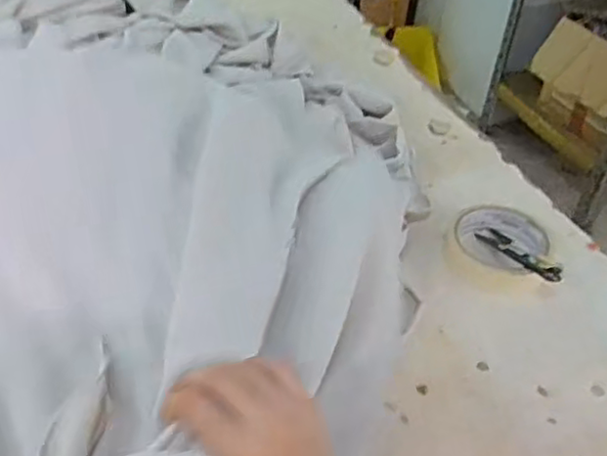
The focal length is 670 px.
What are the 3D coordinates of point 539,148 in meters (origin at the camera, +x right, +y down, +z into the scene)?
(0.651, -0.220, 1.877)

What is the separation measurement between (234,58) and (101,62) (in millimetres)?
157

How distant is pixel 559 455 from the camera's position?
0.46 metres

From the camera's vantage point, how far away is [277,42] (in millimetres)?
771

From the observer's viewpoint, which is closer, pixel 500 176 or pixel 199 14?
pixel 500 176

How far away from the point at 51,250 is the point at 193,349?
14.6cm

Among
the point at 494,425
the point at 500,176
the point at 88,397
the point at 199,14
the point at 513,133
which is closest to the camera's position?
the point at 88,397

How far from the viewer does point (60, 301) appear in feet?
1.59

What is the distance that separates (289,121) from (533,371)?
0.970 ft

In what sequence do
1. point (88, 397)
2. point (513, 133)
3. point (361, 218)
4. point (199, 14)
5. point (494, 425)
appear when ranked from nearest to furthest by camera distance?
point (88, 397)
point (494, 425)
point (361, 218)
point (199, 14)
point (513, 133)

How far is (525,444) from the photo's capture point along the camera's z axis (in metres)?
0.47

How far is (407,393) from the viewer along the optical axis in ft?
1.60

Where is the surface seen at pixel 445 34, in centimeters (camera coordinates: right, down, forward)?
(45.3, -61.7, 216.1)

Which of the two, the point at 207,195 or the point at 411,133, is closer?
the point at 207,195

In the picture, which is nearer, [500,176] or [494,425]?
[494,425]

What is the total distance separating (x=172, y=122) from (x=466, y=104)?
1687 millimetres

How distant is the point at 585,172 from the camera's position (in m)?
1.72

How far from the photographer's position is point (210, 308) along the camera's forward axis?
1.531 ft

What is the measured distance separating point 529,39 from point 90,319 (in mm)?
1616

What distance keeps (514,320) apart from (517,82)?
4.810 ft

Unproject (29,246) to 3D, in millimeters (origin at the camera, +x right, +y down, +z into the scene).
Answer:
(-209, 14, 508)

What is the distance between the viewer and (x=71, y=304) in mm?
483

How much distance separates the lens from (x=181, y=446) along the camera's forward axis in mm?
359
